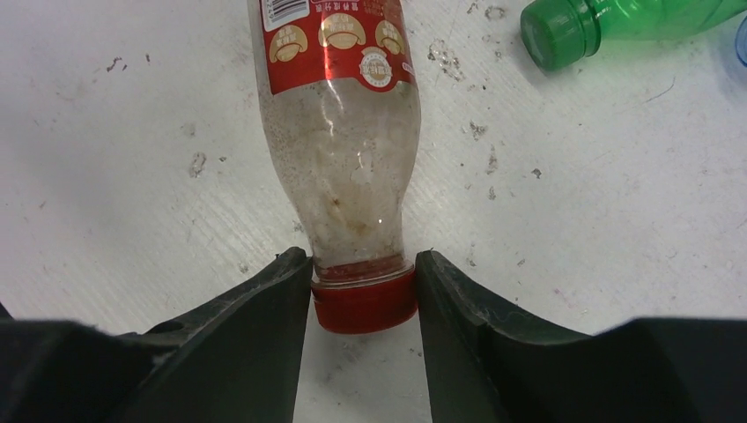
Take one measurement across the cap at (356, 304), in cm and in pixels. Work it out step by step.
Actual size: about 3.5 cm
Opposite edges: (316, 311), (416, 296)
Apparent size = sqrt((416 - 316)^2 + (311 - 296)^2) = 101 px
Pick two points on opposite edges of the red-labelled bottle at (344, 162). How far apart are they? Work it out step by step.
Actual size: about 4.9 cm
Opposite edges: (276, 170), (415, 154)
Apparent size = sqrt((415 - 276)^2 + (170 - 154)^2) = 140 px
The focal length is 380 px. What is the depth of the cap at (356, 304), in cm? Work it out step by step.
Distance from the camera = focal length * actual size / apparent size = 380 * 3.5 / 101 = 13.2 cm
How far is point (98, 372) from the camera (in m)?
0.038
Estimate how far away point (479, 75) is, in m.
0.174
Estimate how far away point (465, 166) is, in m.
0.171
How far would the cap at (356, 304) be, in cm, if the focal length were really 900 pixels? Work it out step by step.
Distance from the camera = focal length * actual size / apparent size = 900 * 3.5 / 101 = 31.2 cm
